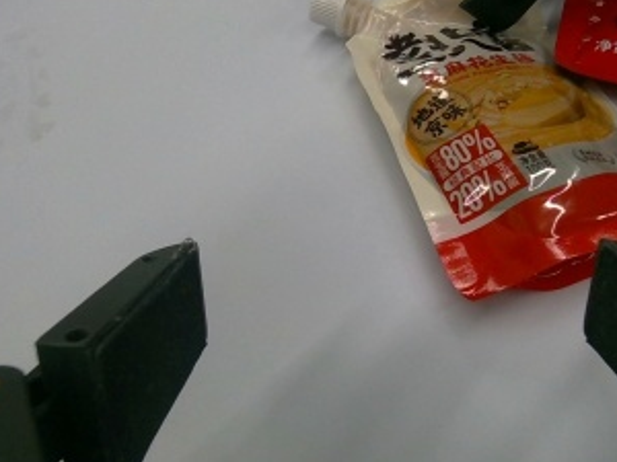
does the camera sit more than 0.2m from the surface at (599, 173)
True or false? False.
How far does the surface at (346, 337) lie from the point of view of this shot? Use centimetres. 13.9cm.
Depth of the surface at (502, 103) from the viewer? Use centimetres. 15.2cm.
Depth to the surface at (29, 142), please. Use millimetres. 220mm.
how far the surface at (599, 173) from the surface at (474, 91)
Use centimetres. 5.3cm.
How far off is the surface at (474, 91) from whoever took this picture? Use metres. 0.158m.
